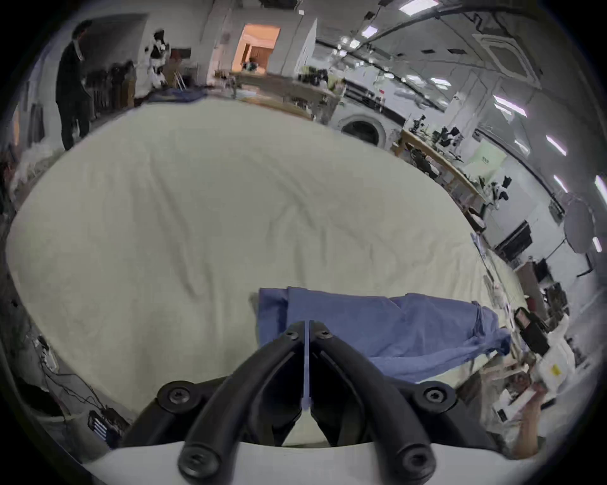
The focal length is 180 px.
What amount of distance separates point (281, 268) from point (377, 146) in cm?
157.5

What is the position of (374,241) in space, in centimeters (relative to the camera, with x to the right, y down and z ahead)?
(13.5, -0.3, 32.6)

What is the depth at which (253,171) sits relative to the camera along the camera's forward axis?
1.091ft

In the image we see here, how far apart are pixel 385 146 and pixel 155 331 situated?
1741mm

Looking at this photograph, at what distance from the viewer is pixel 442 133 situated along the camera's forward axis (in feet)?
10.166

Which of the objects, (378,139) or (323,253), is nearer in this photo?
(323,253)

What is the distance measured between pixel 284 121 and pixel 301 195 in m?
0.538

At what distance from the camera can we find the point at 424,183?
85.0 centimetres

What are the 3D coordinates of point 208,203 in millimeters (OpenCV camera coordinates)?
(-144, -60, 244)

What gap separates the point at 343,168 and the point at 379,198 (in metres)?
0.139

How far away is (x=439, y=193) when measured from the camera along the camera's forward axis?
892 mm

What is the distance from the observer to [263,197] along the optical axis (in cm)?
29.2

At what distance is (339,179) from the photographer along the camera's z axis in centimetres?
43.5

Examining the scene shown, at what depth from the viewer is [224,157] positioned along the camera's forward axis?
333 mm

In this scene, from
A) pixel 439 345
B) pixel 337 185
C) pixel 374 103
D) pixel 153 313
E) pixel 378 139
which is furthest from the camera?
pixel 378 139

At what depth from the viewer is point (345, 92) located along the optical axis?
3.271 ft

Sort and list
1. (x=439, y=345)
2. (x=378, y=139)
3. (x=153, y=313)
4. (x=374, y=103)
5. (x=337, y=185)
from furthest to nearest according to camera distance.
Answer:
(x=378, y=139) > (x=374, y=103) > (x=337, y=185) > (x=439, y=345) > (x=153, y=313)

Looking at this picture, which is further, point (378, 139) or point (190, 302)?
point (378, 139)

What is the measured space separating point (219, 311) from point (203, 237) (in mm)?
98

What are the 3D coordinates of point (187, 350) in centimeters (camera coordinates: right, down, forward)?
(-11.2, 10.3, 12.8)

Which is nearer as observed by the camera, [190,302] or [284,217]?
[190,302]

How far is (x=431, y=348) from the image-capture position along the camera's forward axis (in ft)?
0.650

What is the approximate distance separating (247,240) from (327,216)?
0.497 ft
